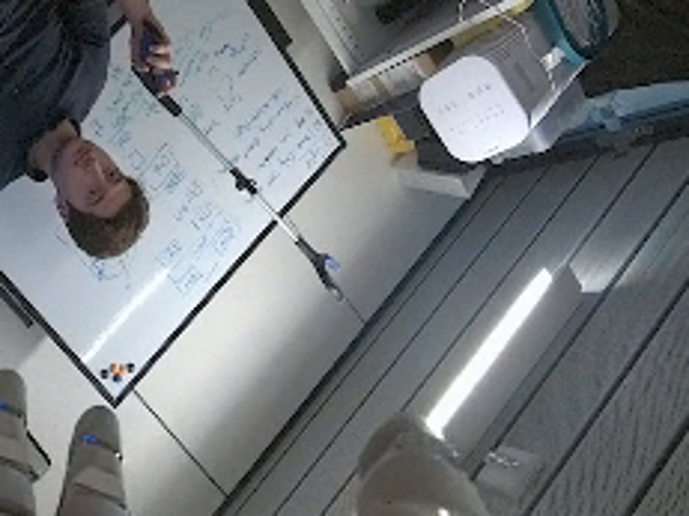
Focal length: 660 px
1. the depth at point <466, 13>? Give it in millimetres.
2222 mm
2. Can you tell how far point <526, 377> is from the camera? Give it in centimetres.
216.0 cm
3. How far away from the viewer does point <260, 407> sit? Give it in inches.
98.5 in
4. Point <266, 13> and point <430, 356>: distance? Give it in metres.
1.196 m
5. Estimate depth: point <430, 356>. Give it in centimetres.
245.8 cm
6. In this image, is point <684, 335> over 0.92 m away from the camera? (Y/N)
Y
